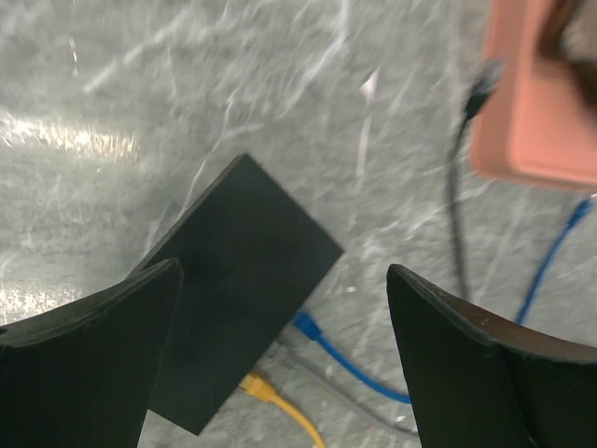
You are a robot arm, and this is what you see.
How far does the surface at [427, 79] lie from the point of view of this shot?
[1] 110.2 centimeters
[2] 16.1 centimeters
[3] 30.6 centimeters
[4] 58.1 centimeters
[3]
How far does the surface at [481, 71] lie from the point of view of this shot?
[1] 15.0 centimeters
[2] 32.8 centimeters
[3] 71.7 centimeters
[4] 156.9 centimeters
[2]
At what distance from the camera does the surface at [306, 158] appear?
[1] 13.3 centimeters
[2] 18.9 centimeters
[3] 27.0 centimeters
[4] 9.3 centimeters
[3]
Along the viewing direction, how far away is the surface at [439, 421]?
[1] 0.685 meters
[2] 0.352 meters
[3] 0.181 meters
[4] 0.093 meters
[4]
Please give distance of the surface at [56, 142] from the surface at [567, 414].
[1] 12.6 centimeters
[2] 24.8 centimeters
[2]
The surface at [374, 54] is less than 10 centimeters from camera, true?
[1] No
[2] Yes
[1]
